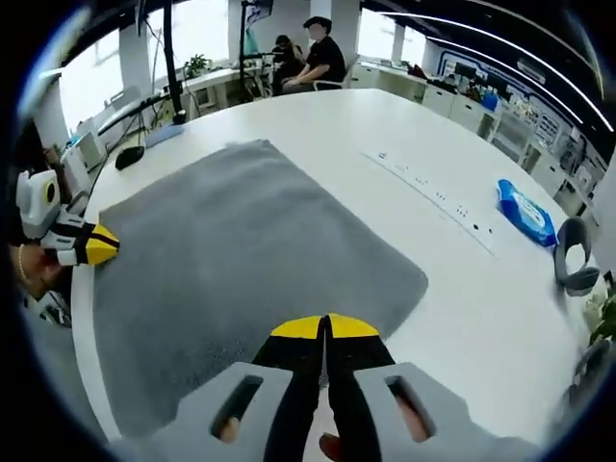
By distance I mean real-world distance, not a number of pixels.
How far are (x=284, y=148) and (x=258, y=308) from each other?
0.267 meters

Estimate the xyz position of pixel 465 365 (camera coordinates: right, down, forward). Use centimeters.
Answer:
(13.7, 13.2, 11.7)

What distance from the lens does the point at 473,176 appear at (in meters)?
0.328

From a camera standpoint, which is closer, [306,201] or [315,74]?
[306,201]

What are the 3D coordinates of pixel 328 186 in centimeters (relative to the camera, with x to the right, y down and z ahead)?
(1.3, -5.1, 26.7)

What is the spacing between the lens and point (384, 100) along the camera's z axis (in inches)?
25.41

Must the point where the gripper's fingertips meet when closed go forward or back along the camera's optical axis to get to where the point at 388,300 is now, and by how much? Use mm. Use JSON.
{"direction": "forward", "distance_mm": 39}

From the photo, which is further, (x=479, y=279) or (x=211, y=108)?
(x=211, y=108)

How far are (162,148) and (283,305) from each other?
0.471m

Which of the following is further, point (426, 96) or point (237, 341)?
point (426, 96)

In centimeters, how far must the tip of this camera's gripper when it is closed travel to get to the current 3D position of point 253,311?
7.4

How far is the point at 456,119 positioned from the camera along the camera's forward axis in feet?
5.756

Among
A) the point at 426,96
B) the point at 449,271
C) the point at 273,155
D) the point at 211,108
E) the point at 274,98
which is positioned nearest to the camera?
the point at 449,271

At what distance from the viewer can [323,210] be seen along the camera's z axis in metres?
0.236

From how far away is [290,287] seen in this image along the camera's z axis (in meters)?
0.172

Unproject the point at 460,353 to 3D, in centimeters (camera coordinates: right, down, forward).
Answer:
(13.3, 12.1, 12.6)

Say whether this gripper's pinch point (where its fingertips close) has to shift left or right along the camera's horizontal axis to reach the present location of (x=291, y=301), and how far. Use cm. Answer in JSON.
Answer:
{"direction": "left", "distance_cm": 3.5}

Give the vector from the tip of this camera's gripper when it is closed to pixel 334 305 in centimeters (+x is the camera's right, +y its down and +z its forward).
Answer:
(0.2, 1.3, 3.5)

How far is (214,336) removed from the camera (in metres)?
0.135

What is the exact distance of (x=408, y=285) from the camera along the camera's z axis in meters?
0.177

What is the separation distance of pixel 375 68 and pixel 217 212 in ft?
10.600

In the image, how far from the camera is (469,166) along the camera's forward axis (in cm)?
35.6

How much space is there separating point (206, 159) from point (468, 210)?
44.7cm

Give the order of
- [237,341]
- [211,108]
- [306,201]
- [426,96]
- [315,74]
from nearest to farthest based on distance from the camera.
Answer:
[237,341] < [306,201] < [315,74] < [426,96] < [211,108]

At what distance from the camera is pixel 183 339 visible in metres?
0.127

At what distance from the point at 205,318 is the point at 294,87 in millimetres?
1997

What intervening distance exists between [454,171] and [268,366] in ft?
1.391
